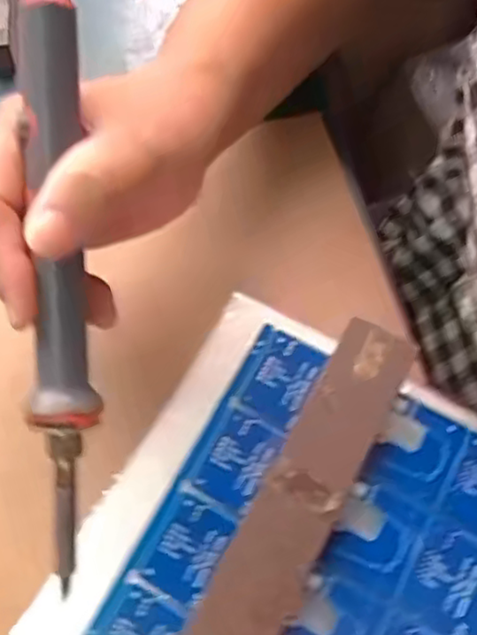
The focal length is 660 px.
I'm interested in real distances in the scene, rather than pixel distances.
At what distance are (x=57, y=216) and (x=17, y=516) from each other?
15.0 cm

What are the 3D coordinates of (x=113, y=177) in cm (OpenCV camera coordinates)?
(-3.9, -4.2, 20.1)

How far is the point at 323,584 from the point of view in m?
0.26

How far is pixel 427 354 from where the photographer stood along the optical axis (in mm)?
381

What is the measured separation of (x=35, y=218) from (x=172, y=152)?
56 millimetres

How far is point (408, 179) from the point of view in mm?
1052

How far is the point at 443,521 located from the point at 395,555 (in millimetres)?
25

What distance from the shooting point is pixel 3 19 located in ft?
1.19

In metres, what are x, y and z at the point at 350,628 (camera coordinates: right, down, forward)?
(0.041, 0.119, 0.252)

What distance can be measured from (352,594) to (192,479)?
76 millimetres

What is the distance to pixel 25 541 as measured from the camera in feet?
0.90

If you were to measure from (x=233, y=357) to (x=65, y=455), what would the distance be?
9.8 cm

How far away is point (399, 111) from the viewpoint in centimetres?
101.2

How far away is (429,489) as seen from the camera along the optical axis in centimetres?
27.6

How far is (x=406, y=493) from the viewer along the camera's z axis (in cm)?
27.4

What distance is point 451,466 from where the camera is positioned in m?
0.28

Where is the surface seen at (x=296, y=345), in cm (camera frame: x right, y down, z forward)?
(2.4, 1.3, 29.6)

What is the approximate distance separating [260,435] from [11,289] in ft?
0.41
